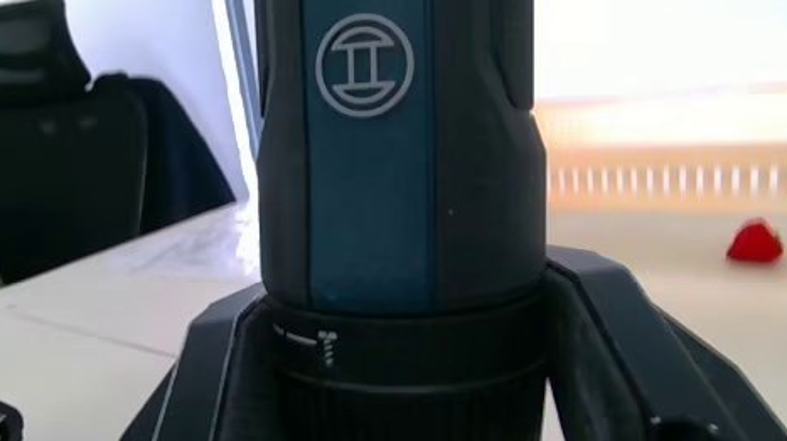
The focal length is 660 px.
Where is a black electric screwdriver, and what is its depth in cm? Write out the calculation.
Location: (401, 162)
Endpoints: (261, 207), (544, 199)
Span in the image = sqrt((544 - 261)^2 + (207 - 199)^2) = 283 px
Actual span: about 3.5 cm
Depth = focal length * actual span / span in the image = 660 * 3.5 / 283 = 8.2 cm
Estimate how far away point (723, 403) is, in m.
0.063
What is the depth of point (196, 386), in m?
0.072
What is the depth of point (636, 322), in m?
0.069
